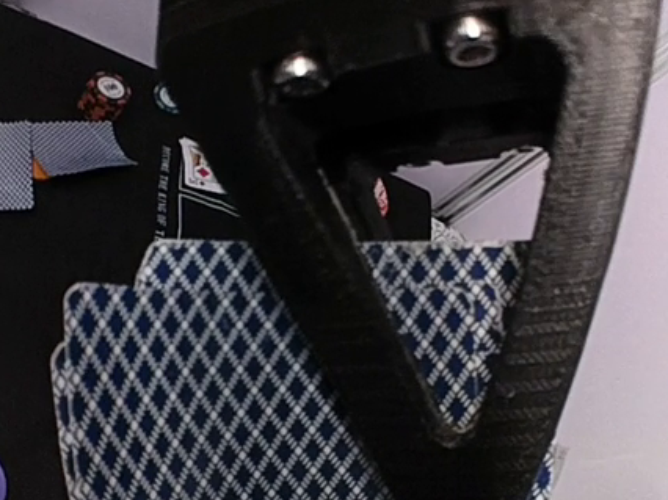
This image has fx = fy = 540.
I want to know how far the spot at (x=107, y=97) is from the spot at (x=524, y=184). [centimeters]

~56.0 centimeters

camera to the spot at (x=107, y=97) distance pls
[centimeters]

I'd say 42.0 centimeters.

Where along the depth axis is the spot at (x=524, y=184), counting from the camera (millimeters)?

I'd say 729 millimeters.

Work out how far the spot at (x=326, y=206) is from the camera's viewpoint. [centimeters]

That's 6.8 centimeters.

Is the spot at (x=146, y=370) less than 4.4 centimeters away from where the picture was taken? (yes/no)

no

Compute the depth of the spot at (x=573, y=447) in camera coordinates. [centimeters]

About 54.1 centimeters from the camera.

